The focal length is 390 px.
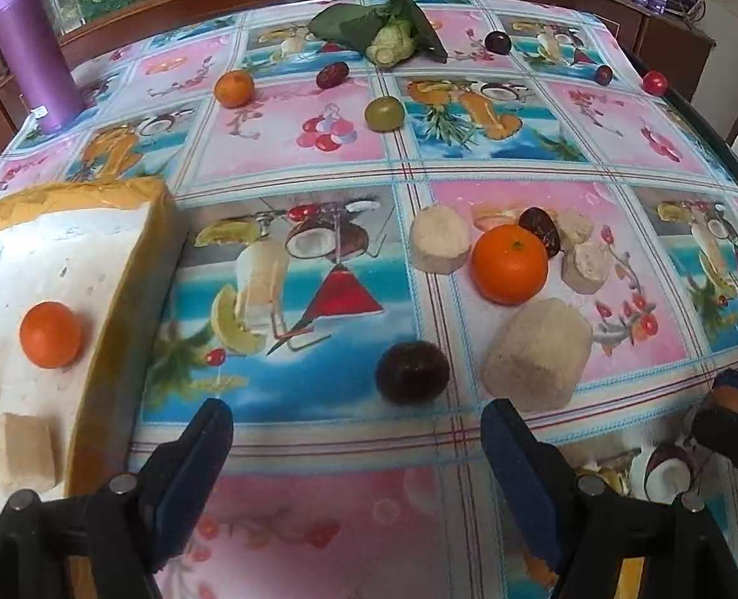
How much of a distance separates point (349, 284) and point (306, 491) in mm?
93

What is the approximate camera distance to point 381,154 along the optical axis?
0.754ft

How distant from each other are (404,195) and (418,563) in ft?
0.582

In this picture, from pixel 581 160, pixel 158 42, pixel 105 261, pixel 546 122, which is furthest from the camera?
pixel 158 42

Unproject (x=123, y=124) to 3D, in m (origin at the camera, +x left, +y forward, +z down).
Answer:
(0.226, 0.283, -0.163)

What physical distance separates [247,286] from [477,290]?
0.108 m

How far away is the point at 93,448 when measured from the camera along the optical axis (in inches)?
4.22

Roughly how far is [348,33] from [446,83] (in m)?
0.118

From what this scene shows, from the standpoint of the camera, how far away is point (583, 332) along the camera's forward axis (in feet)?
0.417

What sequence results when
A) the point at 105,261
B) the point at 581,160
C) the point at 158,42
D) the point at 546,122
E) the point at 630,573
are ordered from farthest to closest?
the point at 158,42 > the point at 546,122 > the point at 581,160 > the point at 105,261 > the point at 630,573

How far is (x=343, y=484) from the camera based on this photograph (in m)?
0.132

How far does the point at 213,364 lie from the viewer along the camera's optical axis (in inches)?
6.25

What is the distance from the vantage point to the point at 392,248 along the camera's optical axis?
0.189 m

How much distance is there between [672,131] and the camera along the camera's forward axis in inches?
10.56

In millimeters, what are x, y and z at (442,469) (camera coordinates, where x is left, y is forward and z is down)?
(-28, 134, 63)

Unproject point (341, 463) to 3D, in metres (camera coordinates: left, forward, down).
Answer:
(0.010, 0.137, 0.061)

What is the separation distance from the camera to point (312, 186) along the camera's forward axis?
21.5 cm

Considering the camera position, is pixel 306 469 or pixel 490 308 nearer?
pixel 306 469

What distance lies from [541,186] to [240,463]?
217 mm

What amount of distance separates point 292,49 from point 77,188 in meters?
0.269

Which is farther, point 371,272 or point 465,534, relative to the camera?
point 371,272

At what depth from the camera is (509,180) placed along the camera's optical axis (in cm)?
21.7
